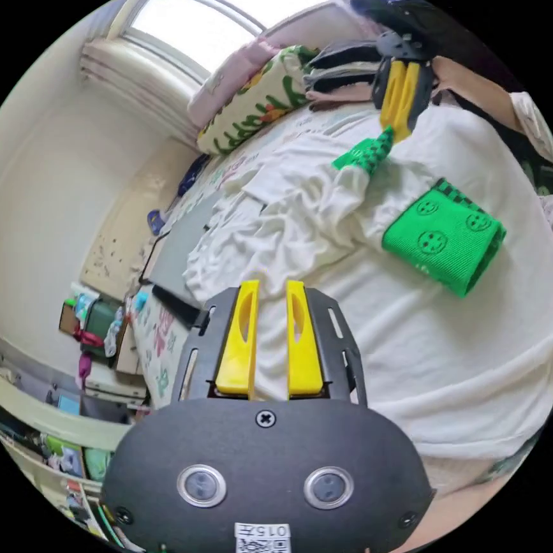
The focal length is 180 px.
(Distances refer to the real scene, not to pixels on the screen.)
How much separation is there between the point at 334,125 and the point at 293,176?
8.43 inches

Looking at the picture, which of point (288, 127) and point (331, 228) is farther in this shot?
point (288, 127)

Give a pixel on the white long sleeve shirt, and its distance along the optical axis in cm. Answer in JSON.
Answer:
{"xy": [294, 221], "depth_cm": 31.7}

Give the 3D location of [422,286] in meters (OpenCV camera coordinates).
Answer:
(0.158, 0.010, 0.156)

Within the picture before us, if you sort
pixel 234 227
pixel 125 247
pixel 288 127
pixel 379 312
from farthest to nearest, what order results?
pixel 125 247, pixel 288 127, pixel 234 227, pixel 379 312

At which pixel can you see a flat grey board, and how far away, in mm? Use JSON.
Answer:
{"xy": [179, 247], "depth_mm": 848}

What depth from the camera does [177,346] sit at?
1.494 ft

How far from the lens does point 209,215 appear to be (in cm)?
70.2

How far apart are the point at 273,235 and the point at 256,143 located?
0.83 meters

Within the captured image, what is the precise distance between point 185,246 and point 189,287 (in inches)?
13.76

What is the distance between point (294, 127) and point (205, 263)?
0.66 meters

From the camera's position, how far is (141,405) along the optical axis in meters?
1.51

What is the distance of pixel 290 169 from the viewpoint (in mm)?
413

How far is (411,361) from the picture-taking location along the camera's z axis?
0.459 ft

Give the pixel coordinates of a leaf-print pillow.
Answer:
[249,106]

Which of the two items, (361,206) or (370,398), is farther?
(361,206)

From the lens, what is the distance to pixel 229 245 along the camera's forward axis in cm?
45.1

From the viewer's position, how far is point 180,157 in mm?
2019

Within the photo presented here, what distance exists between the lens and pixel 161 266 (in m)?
1.02

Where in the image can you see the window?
(218, 11)

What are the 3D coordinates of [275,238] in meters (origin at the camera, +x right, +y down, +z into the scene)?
(-0.001, -0.074, 0.340)
